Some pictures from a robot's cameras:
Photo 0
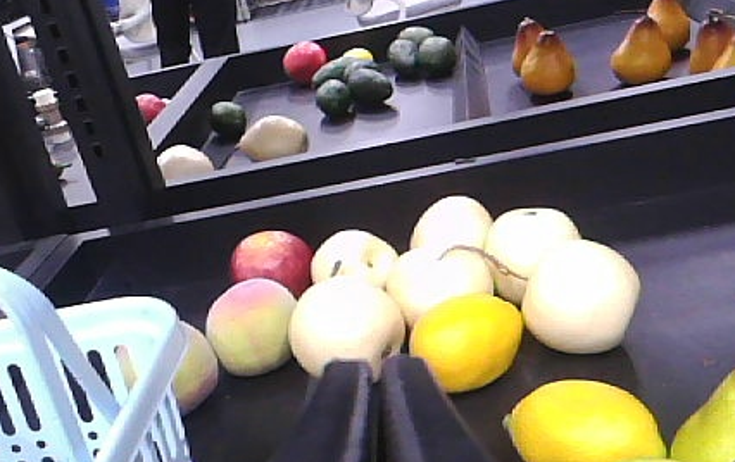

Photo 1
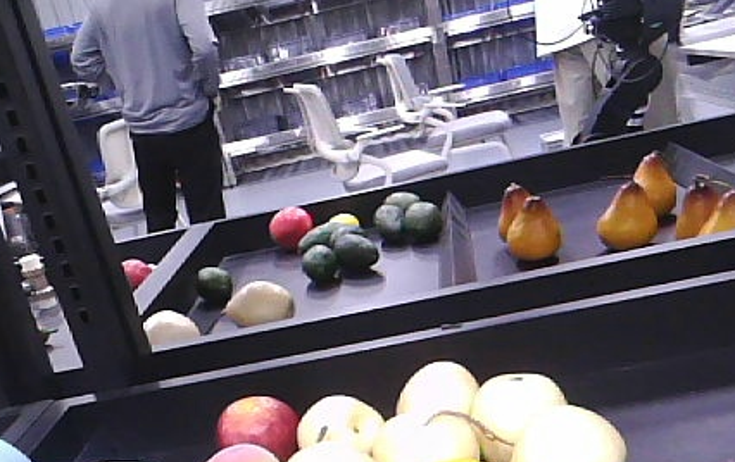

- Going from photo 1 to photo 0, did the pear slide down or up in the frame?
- Up
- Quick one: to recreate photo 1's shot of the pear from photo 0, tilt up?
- Yes
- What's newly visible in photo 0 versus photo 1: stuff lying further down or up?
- Down
